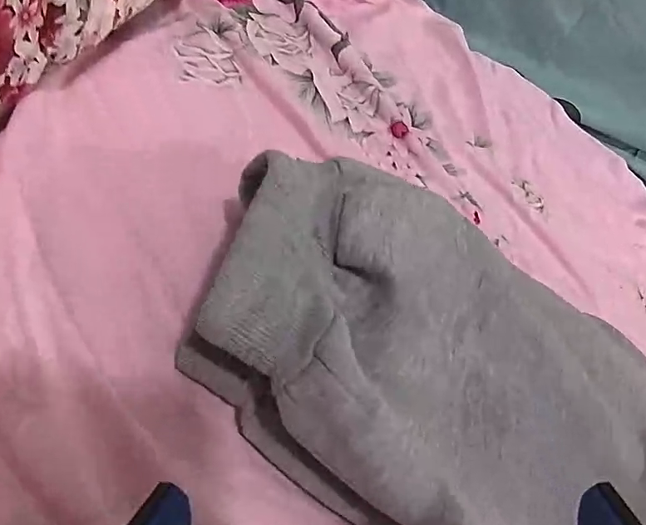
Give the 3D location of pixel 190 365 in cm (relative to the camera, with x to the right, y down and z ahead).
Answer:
(-5.1, 3.8, 19.0)

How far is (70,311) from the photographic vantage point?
0.178m

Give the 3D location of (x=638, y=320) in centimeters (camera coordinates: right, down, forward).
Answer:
(30.4, 4.7, 42.6)

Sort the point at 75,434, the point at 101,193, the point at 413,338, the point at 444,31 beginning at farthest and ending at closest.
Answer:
the point at 444,31, the point at 101,193, the point at 413,338, the point at 75,434

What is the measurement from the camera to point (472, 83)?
482 millimetres

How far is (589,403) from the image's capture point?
23.8cm

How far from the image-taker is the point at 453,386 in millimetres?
198

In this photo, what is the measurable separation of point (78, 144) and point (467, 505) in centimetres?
24.0

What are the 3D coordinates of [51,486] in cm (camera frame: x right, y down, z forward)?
(-8.8, 6.5, 13.4)

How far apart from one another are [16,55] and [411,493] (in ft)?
0.803

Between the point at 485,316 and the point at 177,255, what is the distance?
0.141 metres

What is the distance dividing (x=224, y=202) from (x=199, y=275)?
0.050 metres

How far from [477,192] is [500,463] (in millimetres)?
247

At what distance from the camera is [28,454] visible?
13.6 centimetres

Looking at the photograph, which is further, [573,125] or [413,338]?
[573,125]

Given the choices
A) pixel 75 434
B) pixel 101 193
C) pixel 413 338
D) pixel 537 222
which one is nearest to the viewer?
pixel 75 434

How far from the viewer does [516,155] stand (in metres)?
0.465

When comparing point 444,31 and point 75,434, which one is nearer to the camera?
point 75,434

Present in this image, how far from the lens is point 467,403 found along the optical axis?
0.198 metres

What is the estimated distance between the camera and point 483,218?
37.3 centimetres

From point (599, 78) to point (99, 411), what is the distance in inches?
26.14

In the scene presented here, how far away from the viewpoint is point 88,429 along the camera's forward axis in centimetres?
15.3

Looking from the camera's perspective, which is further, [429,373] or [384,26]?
[384,26]
